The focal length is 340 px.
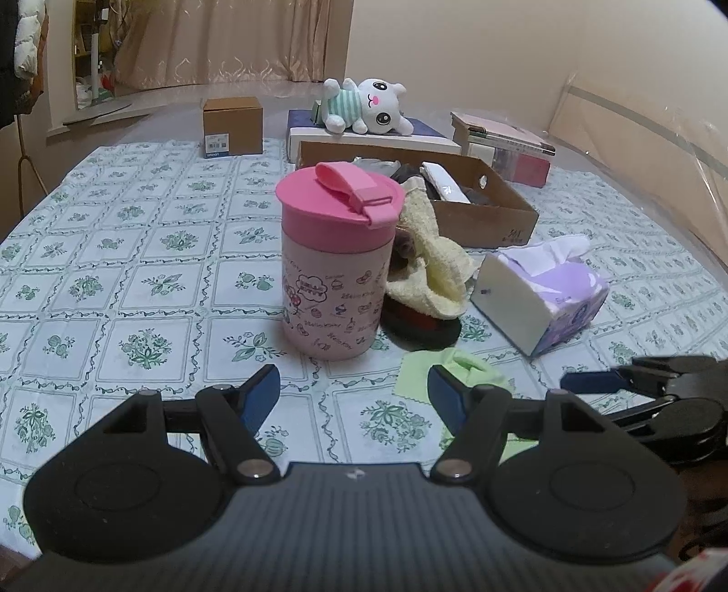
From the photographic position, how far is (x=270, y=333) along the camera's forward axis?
0.29 metres

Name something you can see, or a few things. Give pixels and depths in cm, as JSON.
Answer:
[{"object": "white plush cat", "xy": [369, 105], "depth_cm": 59.1}, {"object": "cream towel", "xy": [432, 268], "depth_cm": 32.1}, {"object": "open cardboard tray", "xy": [487, 209], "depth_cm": 40.6}, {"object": "pink lidded cup", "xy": [337, 259], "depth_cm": 22.0}, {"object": "small brown box", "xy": [231, 125], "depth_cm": 58.4}]

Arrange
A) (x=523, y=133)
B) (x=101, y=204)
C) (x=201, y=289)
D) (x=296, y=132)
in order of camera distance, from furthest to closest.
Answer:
(x=523, y=133), (x=296, y=132), (x=101, y=204), (x=201, y=289)

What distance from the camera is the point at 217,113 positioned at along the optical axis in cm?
55.9

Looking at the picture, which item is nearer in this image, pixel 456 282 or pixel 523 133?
pixel 456 282

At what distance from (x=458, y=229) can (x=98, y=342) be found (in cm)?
42.9

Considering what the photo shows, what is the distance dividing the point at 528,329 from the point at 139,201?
1.805 feet

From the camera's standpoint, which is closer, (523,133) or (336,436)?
(336,436)

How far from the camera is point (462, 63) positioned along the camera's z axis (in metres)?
1.31

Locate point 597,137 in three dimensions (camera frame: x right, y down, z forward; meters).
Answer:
(1.238, -0.767, 1.275)

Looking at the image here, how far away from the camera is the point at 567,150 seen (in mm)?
1261

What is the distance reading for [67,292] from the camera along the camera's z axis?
0.913 feet

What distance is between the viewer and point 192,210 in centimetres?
43.6

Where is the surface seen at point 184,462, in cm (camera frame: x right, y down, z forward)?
(-3.5, 3.6, 5.7)

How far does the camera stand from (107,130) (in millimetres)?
1116

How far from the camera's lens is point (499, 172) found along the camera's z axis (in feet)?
2.33

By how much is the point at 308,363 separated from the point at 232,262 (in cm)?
15.6

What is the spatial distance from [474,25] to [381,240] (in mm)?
1648
